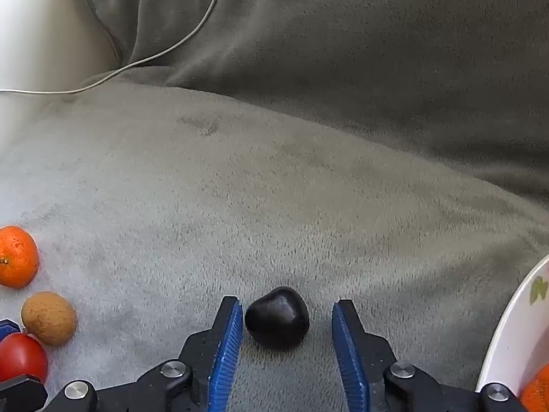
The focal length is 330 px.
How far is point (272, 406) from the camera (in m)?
0.112
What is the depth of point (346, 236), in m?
0.154
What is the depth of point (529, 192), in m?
0.172
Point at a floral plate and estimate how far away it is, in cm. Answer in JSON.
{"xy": [539, 324], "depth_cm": 9.7}
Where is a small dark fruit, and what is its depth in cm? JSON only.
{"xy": [276, 317], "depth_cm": 11.9}
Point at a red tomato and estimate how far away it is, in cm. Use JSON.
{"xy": [17, 355], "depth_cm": 10.6}
